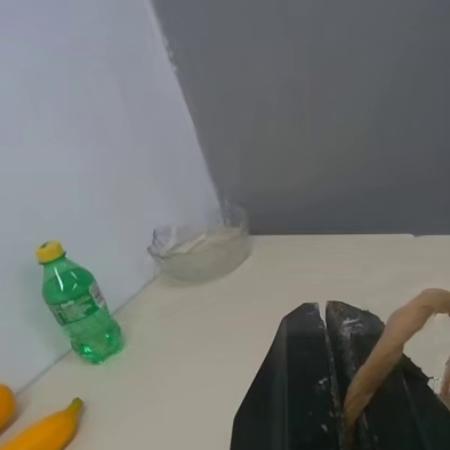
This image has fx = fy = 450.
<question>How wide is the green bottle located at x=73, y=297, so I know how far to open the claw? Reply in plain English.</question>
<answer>Around 2.4in across.</answer>
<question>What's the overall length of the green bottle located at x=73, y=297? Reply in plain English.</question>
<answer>Around 6.5in, longest side.</answer>
